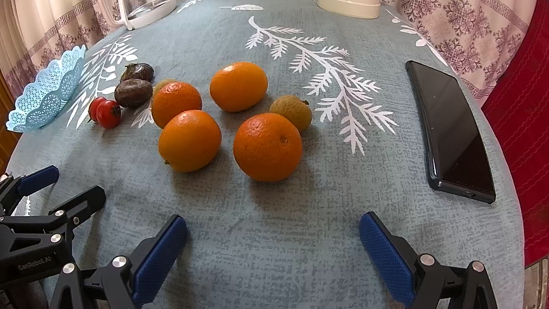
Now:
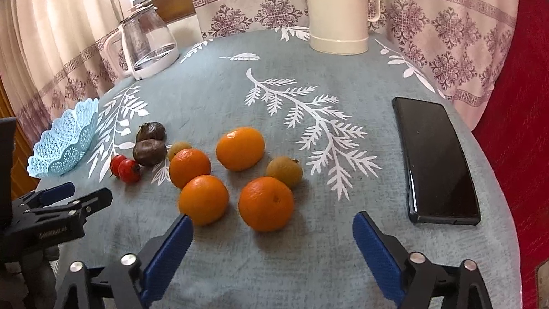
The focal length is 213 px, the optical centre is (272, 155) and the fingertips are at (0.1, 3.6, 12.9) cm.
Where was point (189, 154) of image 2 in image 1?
[177, 87]
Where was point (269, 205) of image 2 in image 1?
[274, 144]
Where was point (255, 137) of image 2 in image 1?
[257, 72]
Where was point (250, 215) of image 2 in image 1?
[249, 157]
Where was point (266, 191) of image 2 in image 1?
[271, 127]
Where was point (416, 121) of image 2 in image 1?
[431, 86]
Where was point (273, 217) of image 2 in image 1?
[277, 163]
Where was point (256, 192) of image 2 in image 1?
[259, 128]
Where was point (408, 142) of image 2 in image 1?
[425, 104]
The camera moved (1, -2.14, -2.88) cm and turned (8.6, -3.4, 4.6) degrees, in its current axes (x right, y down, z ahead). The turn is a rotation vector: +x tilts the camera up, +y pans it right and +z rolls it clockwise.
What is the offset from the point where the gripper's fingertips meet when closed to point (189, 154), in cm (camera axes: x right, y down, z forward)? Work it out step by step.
Match in image 1: (177, 87)
Lens distortion: too large to triangulate
Depth by eye ≈ 17.5 cm
Right of the camera ≈ -7.3 cm
Down from the camera ≈ -0.1 cm
From the fingertips = (right, down, depth) − fingertips = (-7.3, -0.1, 17.5) − (0.1, 3.6, 12.9) = (-7.4, -3.7, 4.6) cm
If I closed now, would that point be between the fingertips? no
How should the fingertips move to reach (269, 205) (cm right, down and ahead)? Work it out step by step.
Match in image 1: (274, 144)
Lens distortion: small
Corrected for the turn = (274, 144) rotated by (-8.6, 3.4, -4.6) degrees = (287, 175)
Parallax in y = 175 − 205 = -30 px
Pixels from centre = 175 − 155 = 20 px
Depth = (focal length × move down − pixels from centre × move ahead) / parallax = (213 × (-2.14) − 20 × (-2.88)) / (-30) = (-455.82 − (-57.6)) / (-30) = -398.22 / (-30) = 13.3 cm
Right of the camera = (x − centre x) × depth / focal length = (269 − 272) × 13.3 / 213 = -0.2 cm
Down from the camera = (y − centre y) × depth / focal length = (205 − 155) × 13.3 / 213 = 3.1 cm
From the fingertips = (right, down, depth) − fingertips = (-0.2, 3.1, 13.3) − (0.1, 3.6, 12.9) = (-0.3, -0.5, 0.4) cm
If I closed now, would that point be between the fingertips? yes
